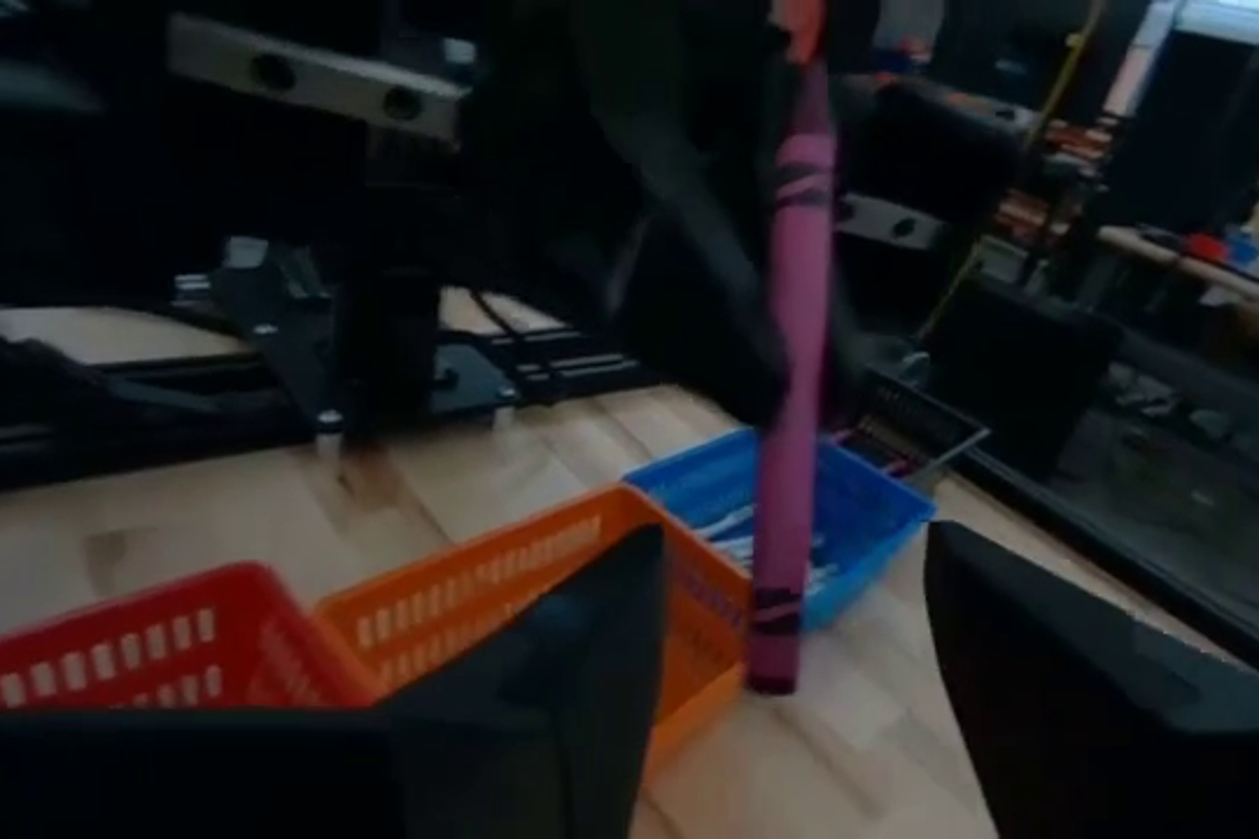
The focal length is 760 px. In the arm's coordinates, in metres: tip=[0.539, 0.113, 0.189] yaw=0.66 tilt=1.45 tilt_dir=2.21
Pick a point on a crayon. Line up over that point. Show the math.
Crayon: pixel (789, 485)
Where the gripper would land: (795, 557)
Error right in the picture ≈ -0.003 m
Error up in the picture ≈ 0.006 m
Picture right, in the arm's axes = (cos(yaw), sin(yaw)) = (cos(0.66), sin(0.66)) = (0.790, 0.613)
Picture up, in the arm's axes = (-sin(yaw), cos(yaw)) = (-0.613, 0.790)
Move = error right × picture right + error up × picture up = -0.003 × (0.790, 0.613) + 0.006 × (-0.613, 0.790) = (-0.006, 0.003) m
Goal = tip + move = (0.539, 0.113) + (-0.006, 0.003) = (0.533, 0.116) m
Distance to move = √((-0.006)² + 0.003²) = 0.007 m
Lined up before moving (within 0.02 m)? 0.007 < 0.02, so yes
